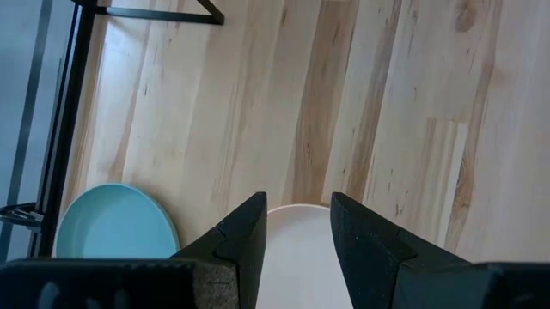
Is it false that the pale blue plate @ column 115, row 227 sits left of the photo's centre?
no
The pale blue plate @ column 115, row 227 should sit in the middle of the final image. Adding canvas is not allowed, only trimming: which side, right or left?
right
